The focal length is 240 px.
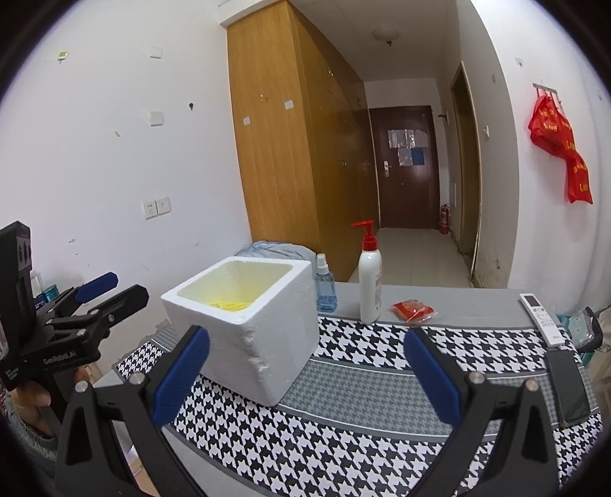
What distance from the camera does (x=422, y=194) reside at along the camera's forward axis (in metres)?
3.35

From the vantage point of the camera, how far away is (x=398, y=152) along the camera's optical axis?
10.718ft

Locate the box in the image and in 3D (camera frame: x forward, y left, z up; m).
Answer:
[252, 325], at (0.241, 0.057, -0.070)

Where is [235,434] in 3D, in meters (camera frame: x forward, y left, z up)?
(0.244, 0.096, -0.239)

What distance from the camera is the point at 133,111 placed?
807 mm

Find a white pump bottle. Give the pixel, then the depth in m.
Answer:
[370,283], 0.415 m

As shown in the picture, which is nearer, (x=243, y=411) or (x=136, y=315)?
(x=243, y=411)

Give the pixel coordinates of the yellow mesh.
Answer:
(229, 304)

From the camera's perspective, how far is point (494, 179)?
1188 millimetres

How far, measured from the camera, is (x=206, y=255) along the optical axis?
1445 millimetres

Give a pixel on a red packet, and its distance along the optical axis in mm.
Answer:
(412,311), 425 mm

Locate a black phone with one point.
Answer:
(569, 386)

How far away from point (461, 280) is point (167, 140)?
261.0 cm

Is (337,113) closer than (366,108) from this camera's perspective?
Yes

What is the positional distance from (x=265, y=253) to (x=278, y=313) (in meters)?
1.38

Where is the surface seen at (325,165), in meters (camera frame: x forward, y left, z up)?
(1.640, -0.149, 0.705)

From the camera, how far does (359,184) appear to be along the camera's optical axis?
2557 mm

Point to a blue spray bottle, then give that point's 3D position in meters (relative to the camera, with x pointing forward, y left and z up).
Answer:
(325, 287), at (0.501, -0.043, -0.058)

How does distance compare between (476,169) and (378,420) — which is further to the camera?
(476,169)

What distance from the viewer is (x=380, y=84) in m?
2.91

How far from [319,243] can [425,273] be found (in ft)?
4.16

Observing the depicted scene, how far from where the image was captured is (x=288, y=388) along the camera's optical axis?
316mm

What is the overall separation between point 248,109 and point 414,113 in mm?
2871
